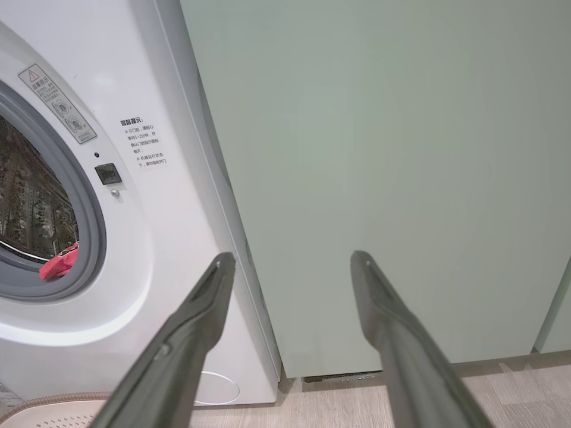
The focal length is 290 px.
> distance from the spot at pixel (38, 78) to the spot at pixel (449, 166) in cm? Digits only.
44.4
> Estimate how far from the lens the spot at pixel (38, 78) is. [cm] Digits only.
30.2
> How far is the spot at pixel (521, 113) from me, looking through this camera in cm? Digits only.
29.7
